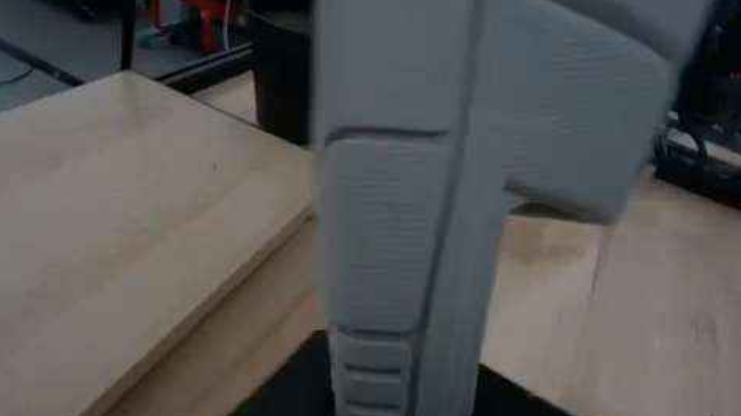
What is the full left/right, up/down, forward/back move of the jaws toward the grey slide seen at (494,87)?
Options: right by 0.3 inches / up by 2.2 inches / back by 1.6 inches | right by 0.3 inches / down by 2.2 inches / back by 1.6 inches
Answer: right by 0.3 inches / up by 2.2 inches / back by 1.6 inches
